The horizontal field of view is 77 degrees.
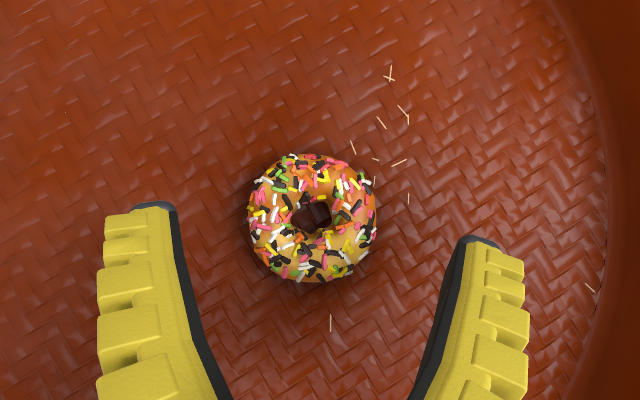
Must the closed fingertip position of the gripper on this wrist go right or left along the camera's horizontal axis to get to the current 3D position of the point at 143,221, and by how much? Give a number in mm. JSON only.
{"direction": "left", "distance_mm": 47}

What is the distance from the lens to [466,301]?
101 mm

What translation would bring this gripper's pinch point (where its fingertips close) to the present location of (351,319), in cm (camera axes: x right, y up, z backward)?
(1.5, -3.4, -5.8)

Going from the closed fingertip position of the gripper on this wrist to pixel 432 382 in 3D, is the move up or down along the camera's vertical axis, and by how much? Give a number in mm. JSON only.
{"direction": "down", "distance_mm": 18}

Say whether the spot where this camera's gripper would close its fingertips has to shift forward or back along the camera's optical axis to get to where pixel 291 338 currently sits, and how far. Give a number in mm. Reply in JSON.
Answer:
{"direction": "forward", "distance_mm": 56}

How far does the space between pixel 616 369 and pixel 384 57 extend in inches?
6.77

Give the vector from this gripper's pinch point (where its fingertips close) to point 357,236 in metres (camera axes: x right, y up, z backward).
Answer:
(0.016, 0.005, -0.039)

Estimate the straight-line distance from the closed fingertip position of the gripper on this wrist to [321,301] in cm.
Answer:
6.4

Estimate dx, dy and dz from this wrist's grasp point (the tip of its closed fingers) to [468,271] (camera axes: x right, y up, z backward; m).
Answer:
(0.042, 0.000, 0.010)

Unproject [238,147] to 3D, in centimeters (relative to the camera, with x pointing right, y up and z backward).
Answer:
(-3.7, 2.4, -18.1)

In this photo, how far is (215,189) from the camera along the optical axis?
0.18 meters

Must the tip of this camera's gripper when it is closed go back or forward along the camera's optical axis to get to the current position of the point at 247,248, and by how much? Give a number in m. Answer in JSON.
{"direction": "forward", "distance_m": 0.058}

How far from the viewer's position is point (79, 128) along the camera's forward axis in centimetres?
17.7

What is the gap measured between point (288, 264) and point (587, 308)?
142mm

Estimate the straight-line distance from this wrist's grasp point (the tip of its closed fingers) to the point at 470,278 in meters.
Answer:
0.04

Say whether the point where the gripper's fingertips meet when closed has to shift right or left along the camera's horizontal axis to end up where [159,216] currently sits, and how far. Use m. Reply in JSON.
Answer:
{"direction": "left", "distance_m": 0.044}

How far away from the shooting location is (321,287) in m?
0.18

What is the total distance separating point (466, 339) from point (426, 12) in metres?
0.16

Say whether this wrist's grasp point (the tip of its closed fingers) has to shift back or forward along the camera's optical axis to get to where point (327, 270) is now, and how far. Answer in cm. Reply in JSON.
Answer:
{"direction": "forward", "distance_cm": 3.8}

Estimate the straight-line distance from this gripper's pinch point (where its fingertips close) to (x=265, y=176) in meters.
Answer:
0.06
